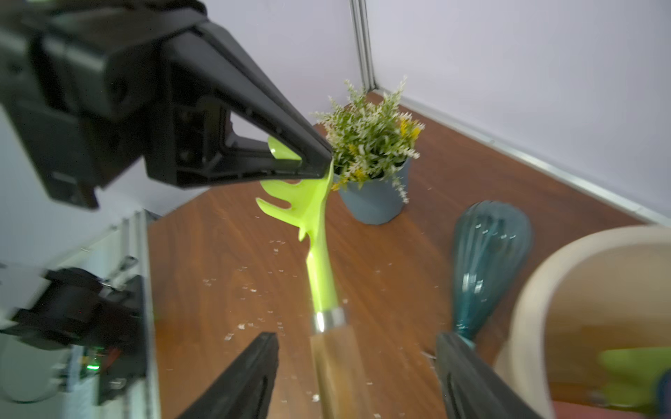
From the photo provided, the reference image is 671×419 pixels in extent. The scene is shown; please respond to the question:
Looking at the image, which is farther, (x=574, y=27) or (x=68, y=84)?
(x=574, y=27)

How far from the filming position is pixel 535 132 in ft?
1.387

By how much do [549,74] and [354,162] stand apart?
33.7 centimetres

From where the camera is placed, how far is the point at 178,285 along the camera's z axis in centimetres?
44.9

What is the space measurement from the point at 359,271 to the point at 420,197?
0.620ft

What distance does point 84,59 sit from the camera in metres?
0.070

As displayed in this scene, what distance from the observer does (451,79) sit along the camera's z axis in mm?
500

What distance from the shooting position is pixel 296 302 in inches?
15.14

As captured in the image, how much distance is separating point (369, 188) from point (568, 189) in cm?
36.9

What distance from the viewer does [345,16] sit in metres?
0.608

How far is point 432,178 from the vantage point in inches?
19.59

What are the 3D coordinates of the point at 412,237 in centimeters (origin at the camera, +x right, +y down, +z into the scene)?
(12.0, 4.5, 41.7)

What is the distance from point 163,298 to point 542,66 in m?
0.744

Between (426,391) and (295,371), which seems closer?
(426,391)

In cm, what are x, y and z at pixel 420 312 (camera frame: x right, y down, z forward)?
(11.0, 13.7, 33.9)

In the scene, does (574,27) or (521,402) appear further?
(574,27)

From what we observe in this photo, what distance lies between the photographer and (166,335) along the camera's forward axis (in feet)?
1.283
